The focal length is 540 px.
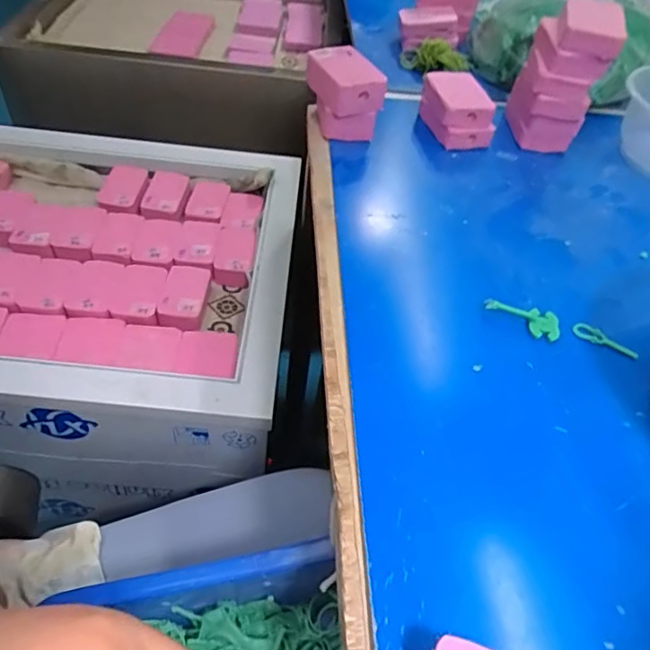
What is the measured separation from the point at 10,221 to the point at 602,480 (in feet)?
2.039

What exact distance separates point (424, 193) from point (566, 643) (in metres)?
0.314

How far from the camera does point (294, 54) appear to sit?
877 millimetres

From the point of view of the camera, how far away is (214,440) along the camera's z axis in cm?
49.9

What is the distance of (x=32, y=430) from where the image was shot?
0.494m

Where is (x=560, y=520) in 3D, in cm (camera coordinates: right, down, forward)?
(11.5, 9.6, 27.2)

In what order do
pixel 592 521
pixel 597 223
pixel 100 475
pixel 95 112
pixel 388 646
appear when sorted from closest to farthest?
pixel 388 646, pixel 592 521, pixel 597 223, pixel 100 475, pixel 95 112

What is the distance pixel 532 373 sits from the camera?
1.074 feet

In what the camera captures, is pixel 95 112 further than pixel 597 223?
Yes

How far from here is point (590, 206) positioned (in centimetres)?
45.5

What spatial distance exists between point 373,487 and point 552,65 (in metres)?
0.378

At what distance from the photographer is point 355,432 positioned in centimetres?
29.0

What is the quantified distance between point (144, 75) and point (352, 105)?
0.453 m

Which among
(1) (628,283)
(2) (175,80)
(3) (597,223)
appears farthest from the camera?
(2) (175,80)

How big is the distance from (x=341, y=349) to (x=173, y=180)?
0.455 meters

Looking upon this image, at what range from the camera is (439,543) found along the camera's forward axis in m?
0.255

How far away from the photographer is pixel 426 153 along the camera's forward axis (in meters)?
0.481

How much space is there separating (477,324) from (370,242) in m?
0.094

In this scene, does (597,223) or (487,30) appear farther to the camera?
(487,30)

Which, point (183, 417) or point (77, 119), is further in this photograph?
point (77, 119)

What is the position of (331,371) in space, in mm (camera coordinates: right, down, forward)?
(4, 27, 314)

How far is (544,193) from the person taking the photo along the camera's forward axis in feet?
1.505

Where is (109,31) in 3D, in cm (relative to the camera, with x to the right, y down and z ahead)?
(-37.2, -50.5, 89.3)
